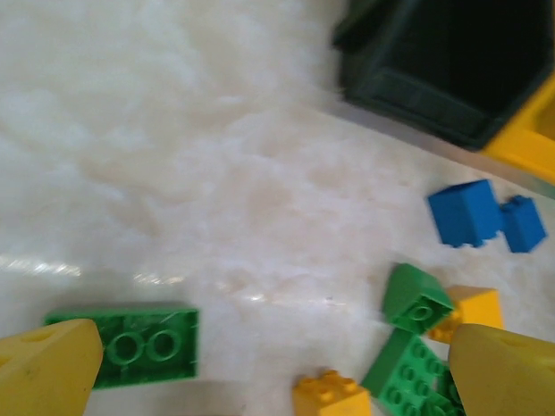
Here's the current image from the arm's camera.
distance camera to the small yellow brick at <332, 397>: 18.4 cm
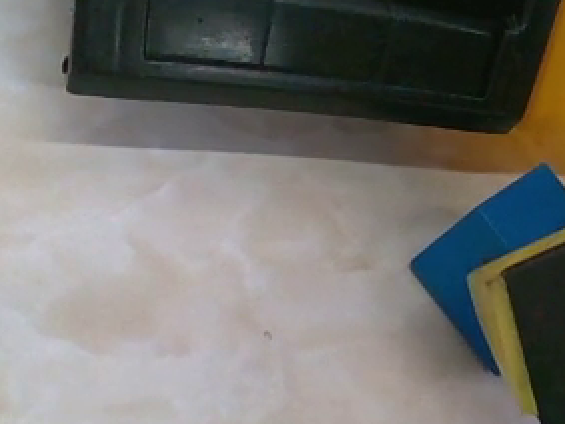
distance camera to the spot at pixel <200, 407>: 17.5 cm
